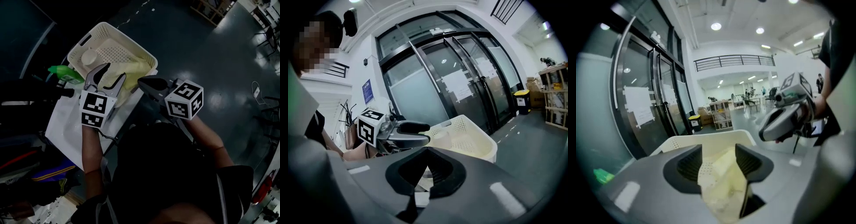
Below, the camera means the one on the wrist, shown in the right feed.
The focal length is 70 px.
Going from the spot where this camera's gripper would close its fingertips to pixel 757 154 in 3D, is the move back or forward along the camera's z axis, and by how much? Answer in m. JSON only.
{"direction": "back", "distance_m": 0.046}

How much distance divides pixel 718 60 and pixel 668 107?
4.18 meters

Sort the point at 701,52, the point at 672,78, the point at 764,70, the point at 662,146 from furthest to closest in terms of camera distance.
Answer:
the point at 764,70
the point at 701,52
the point at 672,78
the point at 662,146

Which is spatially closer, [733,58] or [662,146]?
[662,146]

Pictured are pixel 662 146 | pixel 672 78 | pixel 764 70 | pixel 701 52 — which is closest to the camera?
pixel 662 146

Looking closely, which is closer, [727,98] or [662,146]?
[662,146]

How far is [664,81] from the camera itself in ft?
4.17

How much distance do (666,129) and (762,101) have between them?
5.46m

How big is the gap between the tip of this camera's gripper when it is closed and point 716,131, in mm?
2019

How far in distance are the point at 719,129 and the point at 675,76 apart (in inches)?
87.41

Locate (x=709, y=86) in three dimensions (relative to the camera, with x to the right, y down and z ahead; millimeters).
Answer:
(-632, -1943, 4794)

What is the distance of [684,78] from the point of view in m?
2.64

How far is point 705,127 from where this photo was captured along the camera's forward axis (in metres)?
2.45

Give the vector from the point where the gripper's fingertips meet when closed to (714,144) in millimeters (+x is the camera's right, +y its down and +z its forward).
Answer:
(-25, 87, 152)

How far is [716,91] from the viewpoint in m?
5.08

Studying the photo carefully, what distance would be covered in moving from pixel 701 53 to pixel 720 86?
281.3 cm

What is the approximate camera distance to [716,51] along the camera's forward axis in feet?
11.35

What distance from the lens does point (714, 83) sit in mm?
4769

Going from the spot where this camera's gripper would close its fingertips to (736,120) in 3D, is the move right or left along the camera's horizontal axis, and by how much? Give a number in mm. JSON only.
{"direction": "right", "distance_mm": 725}

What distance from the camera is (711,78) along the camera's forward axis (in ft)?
13.28

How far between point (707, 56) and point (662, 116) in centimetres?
439.6

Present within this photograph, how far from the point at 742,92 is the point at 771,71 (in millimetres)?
2917

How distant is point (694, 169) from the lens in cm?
8.1

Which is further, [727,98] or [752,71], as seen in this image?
[727,98]

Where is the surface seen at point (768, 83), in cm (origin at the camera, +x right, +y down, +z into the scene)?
(447.5, -245.6, 473.6)

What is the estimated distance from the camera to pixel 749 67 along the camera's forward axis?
149.56 inches

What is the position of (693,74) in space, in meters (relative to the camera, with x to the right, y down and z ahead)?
(-1.262, -1.940, 3.085)
